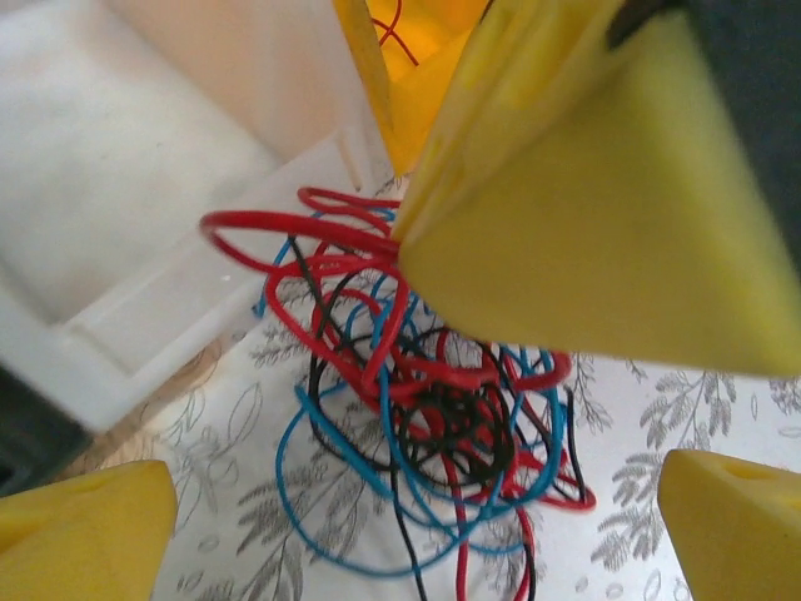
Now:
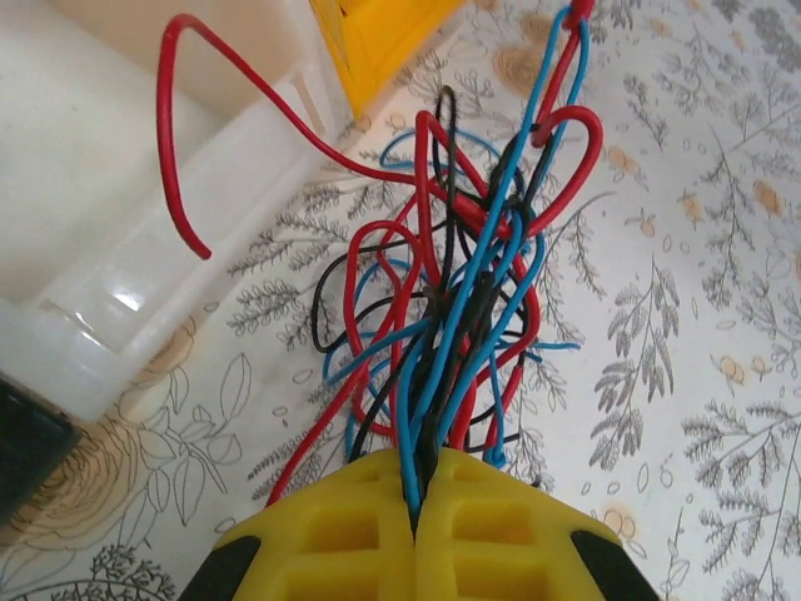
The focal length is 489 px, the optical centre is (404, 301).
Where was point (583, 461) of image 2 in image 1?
[584, 554]
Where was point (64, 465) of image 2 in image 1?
[86, 459]
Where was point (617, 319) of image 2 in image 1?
[655, 407]
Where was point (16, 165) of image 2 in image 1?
[104, 191]
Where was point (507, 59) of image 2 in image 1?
hidden
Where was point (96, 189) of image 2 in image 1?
[162, 217]
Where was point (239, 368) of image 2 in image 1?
[252, 397]
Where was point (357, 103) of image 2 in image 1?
[399, 161]
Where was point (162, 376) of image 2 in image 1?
[183, 393]
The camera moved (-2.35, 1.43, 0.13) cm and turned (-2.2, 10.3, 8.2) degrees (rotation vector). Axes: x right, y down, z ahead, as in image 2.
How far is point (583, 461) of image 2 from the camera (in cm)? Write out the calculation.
Match in image 1: (584, 554)
Lens distortion: small
Corrected for the turn = (584, 554) rotated by (2.2, -10.3, -8.2) degrees = (517, 498)
Parallax in x = 517 − 583 = -66 px
Pixels from centre = 517 − 404 = 113 px
Depth = (focal length × move right − pixels from centre × move ahead) / parallax = (489 × (-2.35) − 113 × 0.13) / (-66) = (-1149.15 − 14.69) / (-66) = -1163.84 / (-66) = 17.6 cm
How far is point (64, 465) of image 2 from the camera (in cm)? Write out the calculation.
Match in image 1: (86, 459)
Lens distortion: small
Corrected for the turn = (86, 459) rotated by (2.2, -10.3, -8.2) degrees = (-21, 516)
Parallax in x = -21 − 64 = -85 px
Pixels from centre = -21 − 404 = -425 px
Depth = (focal length × move right − pixels from centre × move ahead) / parallax = (489 × (-2.35) − (-425) × 0.13) / (-85) = (-1149.15 − (-55.25)) / (-85) = -1093.9 / (-85) = 12.9 cm
